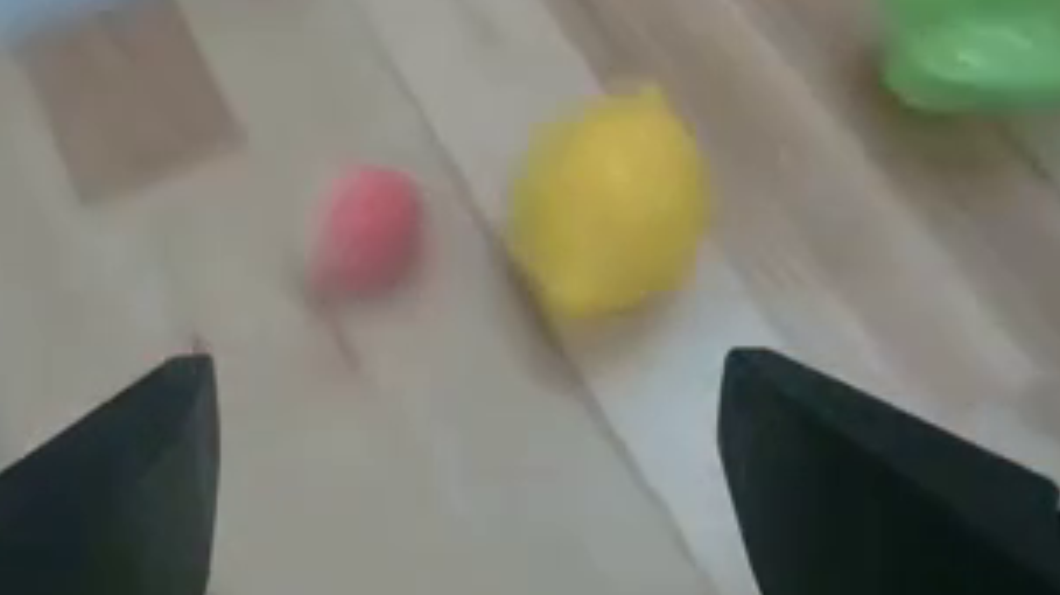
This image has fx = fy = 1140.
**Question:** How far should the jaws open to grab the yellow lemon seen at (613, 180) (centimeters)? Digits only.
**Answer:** 4.5

